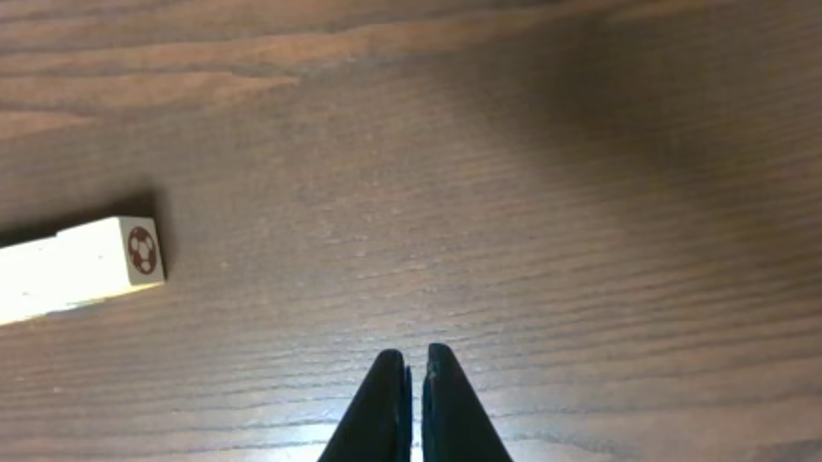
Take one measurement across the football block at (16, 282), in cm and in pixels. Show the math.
True span ~ 3.1 cm
Edges: (9, 248), (25, 319)
Apparent span = sqrt((25 - 9)**2 + (319 - 248)**2) = 73 px
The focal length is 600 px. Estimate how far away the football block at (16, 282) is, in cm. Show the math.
Depth = focal length * true span / apparent span = 600 * 3.1 / 73 = 25.5 cm
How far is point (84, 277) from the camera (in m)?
0.250
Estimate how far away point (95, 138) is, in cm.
28.9
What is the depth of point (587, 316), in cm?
24.8
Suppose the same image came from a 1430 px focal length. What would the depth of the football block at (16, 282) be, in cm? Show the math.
Depth = focal length * true span / apparent span = 1430 * 3.1 / 73 = 60.7 cm
